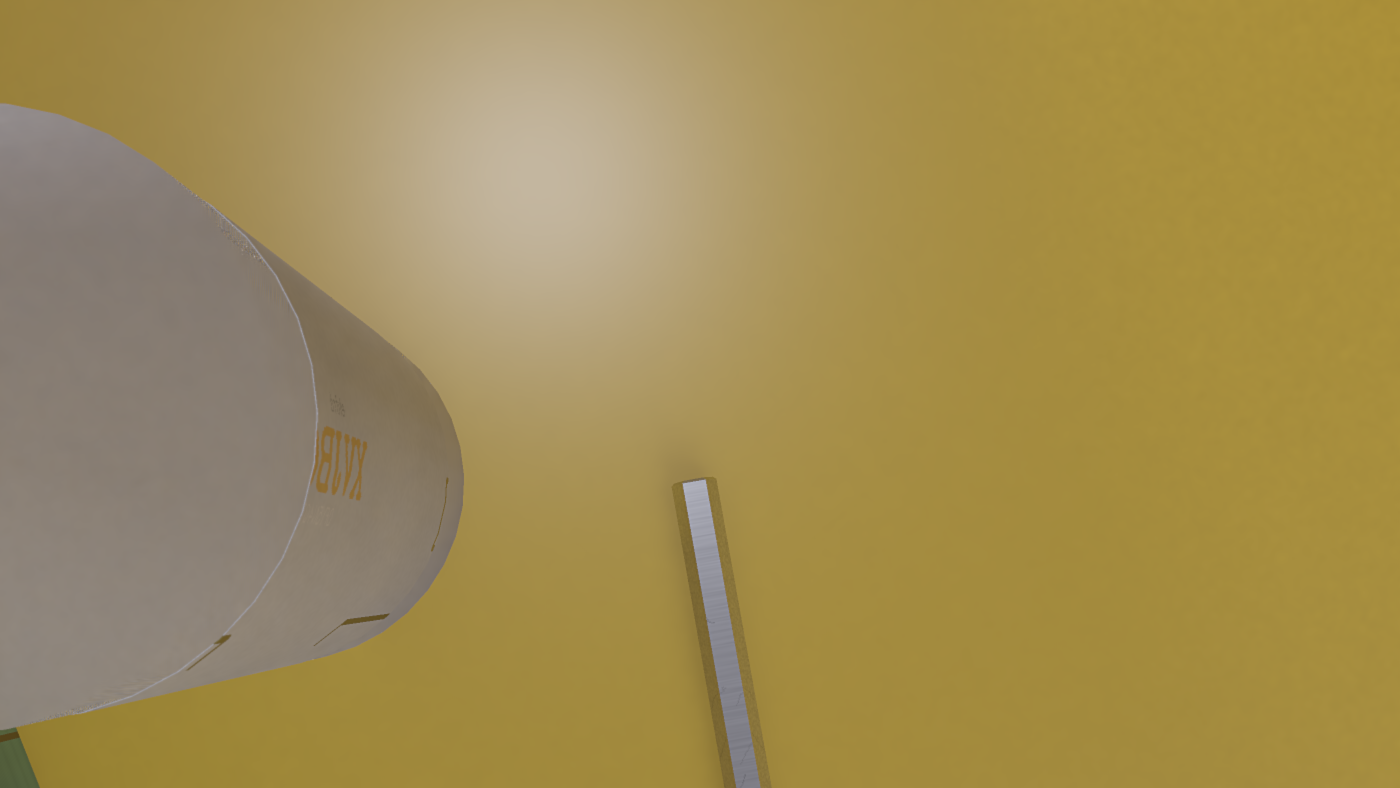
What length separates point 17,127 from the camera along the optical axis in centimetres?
11.6

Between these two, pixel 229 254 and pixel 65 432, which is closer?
pixel 65 432

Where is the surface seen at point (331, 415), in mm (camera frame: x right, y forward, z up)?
(-35, 141, -2)

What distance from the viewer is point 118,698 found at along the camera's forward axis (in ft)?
0.42

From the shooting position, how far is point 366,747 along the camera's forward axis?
0.22m

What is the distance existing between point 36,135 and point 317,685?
123 millimetres

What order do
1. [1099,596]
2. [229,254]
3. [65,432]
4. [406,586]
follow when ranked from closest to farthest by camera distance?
1. [65,432]
2. [229,254]
3. [406,586]
4. [1099,596]

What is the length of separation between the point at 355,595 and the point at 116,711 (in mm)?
69

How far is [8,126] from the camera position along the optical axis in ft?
0.38

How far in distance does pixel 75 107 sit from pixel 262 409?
135 millimetres

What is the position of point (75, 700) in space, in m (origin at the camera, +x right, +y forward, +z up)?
(-0.050, 0.118, -0.024)

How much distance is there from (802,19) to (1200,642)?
0.373 feet

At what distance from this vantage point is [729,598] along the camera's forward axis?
0.22 meters

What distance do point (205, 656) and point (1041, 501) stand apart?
5.20 inches

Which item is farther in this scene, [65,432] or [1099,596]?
[1099,596]

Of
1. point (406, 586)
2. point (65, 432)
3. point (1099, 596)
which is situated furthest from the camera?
point (1099, 596)

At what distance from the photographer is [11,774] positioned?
21.2 cm

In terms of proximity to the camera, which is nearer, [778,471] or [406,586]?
[406,586]

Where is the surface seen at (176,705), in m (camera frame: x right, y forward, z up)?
(-0.078, 0.220, -0.046)

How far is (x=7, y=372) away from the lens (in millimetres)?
97

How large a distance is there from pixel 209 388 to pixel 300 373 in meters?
0.02

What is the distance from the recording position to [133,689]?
0.423ft

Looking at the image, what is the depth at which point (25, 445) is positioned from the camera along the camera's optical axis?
0.324 ft
